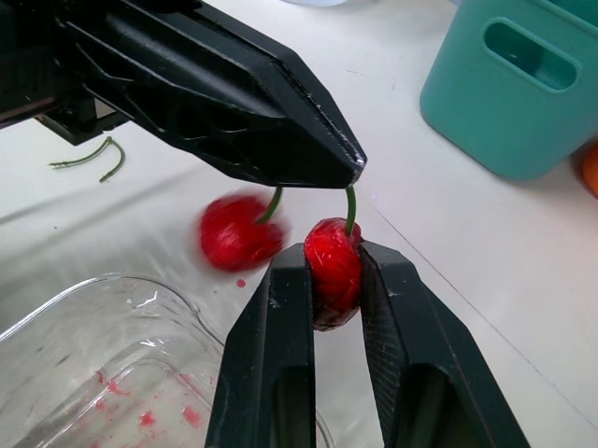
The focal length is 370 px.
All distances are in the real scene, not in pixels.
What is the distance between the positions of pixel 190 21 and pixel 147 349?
0.642 feet

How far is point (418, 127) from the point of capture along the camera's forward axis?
37.3 cm

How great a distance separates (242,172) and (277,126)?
0.018 meters

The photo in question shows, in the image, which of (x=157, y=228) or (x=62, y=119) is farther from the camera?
(x=157, y=228)

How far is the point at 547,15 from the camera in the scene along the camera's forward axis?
25.6 centimetres

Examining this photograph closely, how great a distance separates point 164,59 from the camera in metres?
0.075

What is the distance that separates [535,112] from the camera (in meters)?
0.292

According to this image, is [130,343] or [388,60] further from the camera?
[388,60]

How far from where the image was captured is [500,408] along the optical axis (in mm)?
55

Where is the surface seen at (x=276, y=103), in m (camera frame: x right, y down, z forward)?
(-0.005, -0.024, 0.073)

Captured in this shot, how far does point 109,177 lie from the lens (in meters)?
0.278

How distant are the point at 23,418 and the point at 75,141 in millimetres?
173

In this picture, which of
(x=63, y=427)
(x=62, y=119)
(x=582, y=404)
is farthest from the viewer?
(x=582, y=404)

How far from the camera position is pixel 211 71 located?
7.5 cm

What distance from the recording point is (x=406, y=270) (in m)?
0.076

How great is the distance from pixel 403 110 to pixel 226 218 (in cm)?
33.5

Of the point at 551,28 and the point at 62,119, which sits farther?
the point at 551,28

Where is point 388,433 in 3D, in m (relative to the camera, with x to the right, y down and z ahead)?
(0.016, 0.039, 0.067)

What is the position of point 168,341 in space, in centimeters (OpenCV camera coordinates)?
(-7.9, 7.1, 22.2)

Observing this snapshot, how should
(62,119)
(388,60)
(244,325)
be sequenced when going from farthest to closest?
1. (388,60)
2. (62,119)
3. (244,325)

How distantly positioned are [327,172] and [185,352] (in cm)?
18.3

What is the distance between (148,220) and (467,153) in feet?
0.986

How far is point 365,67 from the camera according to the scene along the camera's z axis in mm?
413
